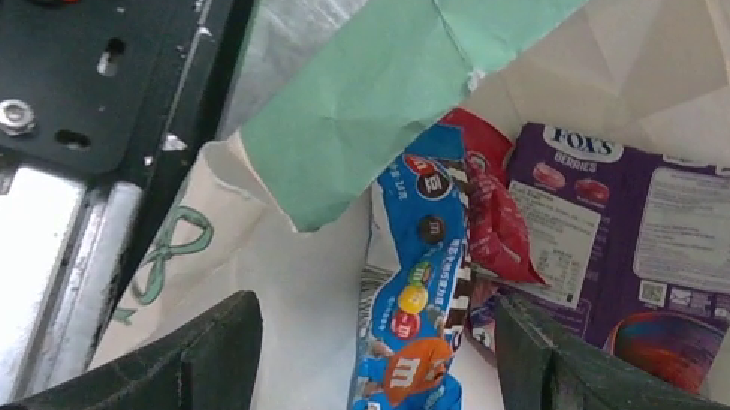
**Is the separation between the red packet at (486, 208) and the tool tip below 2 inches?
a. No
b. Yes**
a.

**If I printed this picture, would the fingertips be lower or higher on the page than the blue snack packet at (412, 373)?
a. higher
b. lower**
a.

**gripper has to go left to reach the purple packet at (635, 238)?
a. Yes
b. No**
b.

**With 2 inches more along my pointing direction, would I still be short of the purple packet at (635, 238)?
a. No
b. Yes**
b.

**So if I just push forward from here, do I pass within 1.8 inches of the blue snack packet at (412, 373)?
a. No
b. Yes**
a.

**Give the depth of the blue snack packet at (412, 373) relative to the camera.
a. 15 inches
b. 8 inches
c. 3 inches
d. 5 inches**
b.

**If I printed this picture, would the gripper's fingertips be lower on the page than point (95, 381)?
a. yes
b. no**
b.

